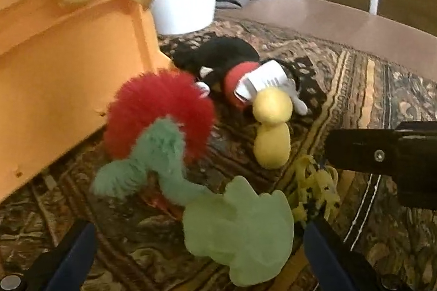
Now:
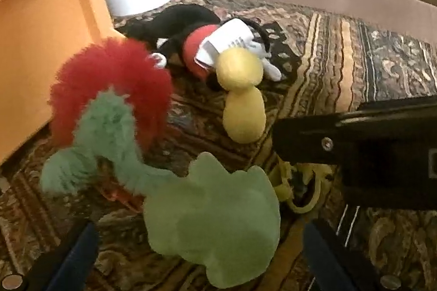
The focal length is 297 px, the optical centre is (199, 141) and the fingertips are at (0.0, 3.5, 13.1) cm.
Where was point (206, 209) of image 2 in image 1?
[235, 221]
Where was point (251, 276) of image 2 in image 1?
[267, 278]
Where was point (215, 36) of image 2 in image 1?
[253, 74]
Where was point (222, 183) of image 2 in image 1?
[250, 202]
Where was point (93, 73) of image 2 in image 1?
[150, 100]
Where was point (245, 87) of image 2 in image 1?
[276, 123]
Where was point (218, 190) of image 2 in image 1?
[247, 207]
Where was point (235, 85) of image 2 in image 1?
[268, 121]
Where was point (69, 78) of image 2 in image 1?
[127, 100]
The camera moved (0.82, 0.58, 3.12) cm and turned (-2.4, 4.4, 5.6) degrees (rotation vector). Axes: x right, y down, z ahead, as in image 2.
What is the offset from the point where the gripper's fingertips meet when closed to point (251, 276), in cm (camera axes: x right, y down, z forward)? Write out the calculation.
Match in image 1: (267, 278)
Lens distortion: too large to triangulate
Depth ≈ 11.4 cm
Right of the camera ≈ 2.2 cm
Down from the camera ≈ 5.7 cm
From the fingertips = (right, down, depth) - fingertips = (2.2, 5.7, 11.4) - (0.0, 3.5, 13.1) = (2.2, 2.2, -1.7) cm
If I closed now, would that point be between the fingertips? maybe
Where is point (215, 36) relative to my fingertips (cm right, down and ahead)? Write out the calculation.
Match in image 1: (253, 74)
Lens distortion: too large to triangulate
Depth ≈ 16.9 cm
Right of the camera ≈ 0.9 cm
Down from the camera ≈ -6.3 cm
From the fingertips = (right, down, depth) - fingertips = (0.9, -6.3, 16.9) - (0.0, 3.5, 13.1) = (0.9, -9.8, 3.8) cm
If I closed now, would that point be between the fingertips? no
